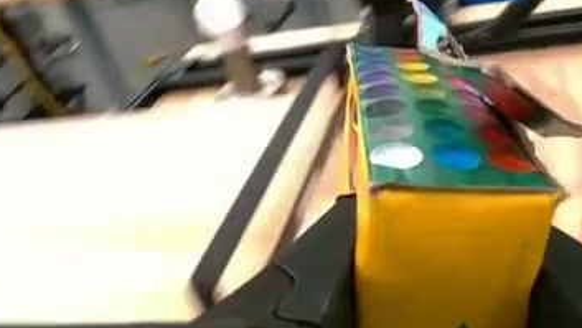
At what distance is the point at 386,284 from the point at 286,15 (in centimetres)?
364.7

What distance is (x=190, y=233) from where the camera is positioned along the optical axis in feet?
0.915

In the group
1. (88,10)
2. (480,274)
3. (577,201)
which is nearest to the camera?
(480,274)

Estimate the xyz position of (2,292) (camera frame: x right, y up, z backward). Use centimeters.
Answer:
(-13.7, -6.2, -28.6)

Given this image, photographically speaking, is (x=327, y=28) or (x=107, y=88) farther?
(x=107, y=88)

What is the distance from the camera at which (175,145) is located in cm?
36.3

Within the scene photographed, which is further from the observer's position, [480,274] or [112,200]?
[112,200]

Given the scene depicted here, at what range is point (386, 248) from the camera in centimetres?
7.1

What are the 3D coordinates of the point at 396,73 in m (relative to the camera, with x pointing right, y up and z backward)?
(0.022, 0.019, -0.108)

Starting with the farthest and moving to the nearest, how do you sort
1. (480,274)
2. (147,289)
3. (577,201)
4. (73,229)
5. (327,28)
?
1. (327,28)
2. (577,201)
3. (73,229)
4. (147,289)
5. (480,274)

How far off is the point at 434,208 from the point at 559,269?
20 mm

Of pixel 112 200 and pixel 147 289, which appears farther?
pixel 112 200

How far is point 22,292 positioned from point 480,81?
257 mm

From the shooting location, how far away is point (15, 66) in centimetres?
292.1

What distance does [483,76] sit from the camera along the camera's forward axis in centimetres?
9.6

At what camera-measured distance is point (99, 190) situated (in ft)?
1.126

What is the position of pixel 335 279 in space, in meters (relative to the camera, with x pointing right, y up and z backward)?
(0.006, -0.015, -0.072)

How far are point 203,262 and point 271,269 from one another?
5.05 inches

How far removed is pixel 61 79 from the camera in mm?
3297

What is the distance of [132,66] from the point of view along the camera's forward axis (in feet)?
11.765

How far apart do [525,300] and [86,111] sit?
129.80 inches

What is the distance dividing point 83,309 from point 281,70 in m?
0.561

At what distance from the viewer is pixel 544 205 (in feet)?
0.218
